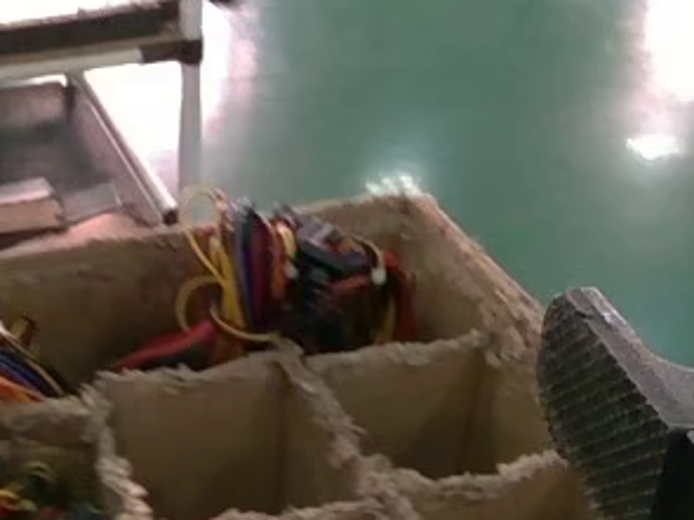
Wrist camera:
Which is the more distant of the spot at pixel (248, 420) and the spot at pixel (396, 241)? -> The spot at pixel (396, 241).
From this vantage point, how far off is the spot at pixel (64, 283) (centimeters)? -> 48.1cm.
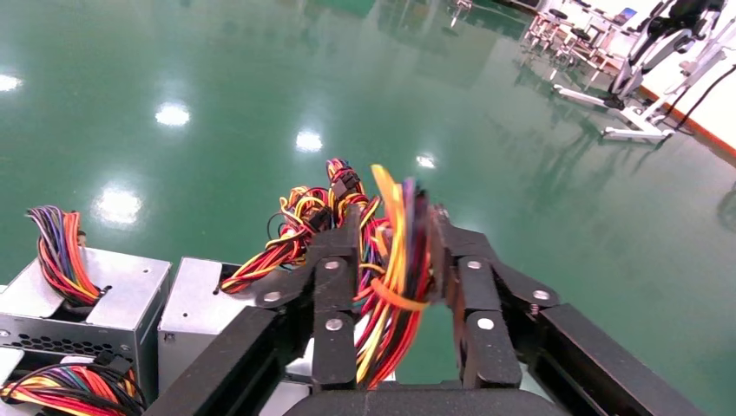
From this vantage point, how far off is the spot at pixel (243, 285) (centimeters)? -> 31.2cm.
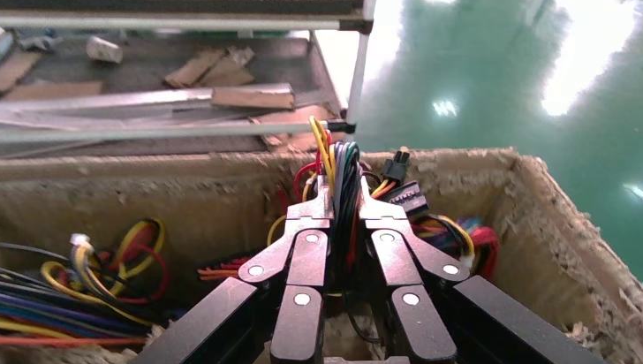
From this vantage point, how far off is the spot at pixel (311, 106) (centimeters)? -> 120.3cm.
